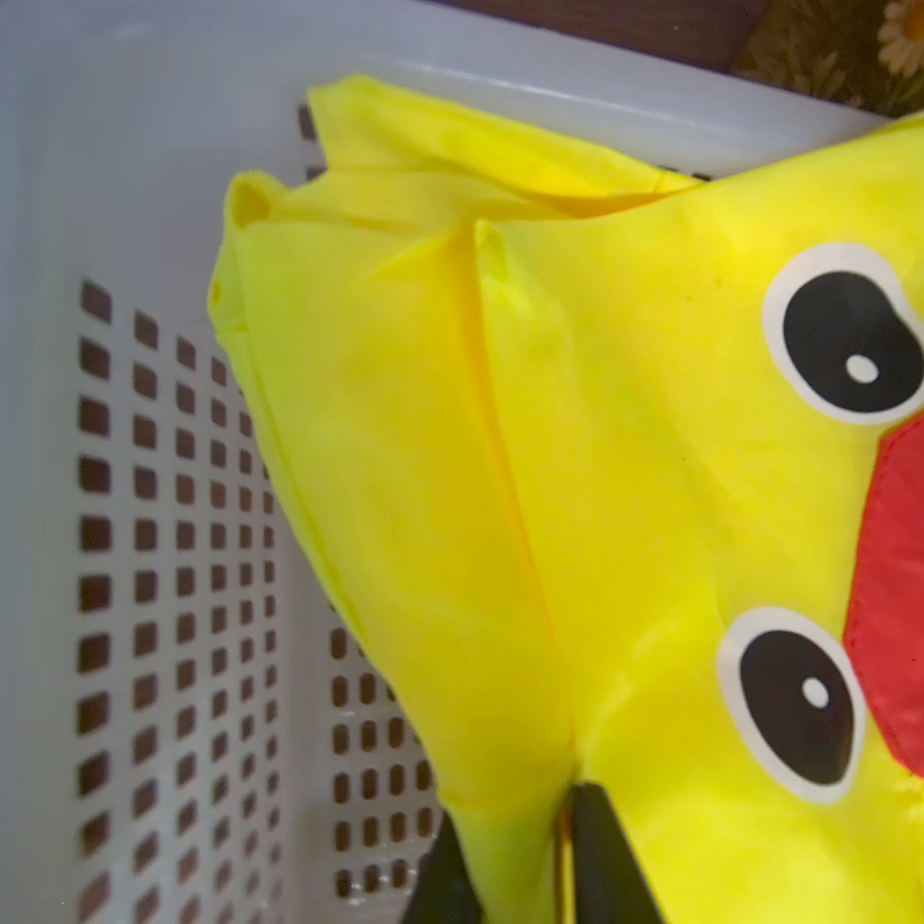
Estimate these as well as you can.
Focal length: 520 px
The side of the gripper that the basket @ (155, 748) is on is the left.
